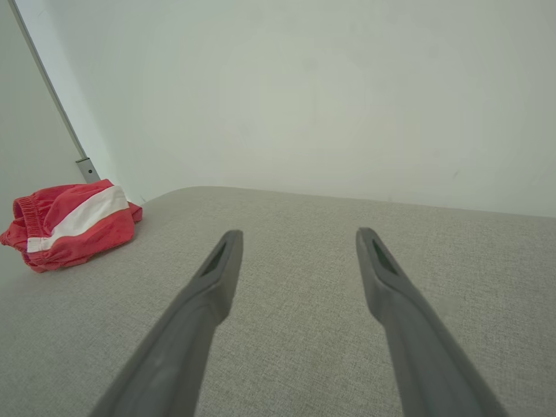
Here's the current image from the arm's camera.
the spot at pixel <171, 131> range from camera (mm):
870
the spot at pixel <230, 73> depth value (mm):
674
the spot at pixel <547, 134> camera depth (mm):
385
range to the spot at pixel <368, 120> (mm):
535
farther from lens, the spot at pixel <129, 75> or the spot at pixel <181, 341>:
spot at pixel <129, 75>
the spot at pixel <304, 79> distance from lens (mm):
577
direct distance the spot at pixel <129, 75>–the spot at pixel <368, 120> (mm):
709
direct distance the spot at pixel <171, 131>–the spot at pixel <230, 73> (mm):
291
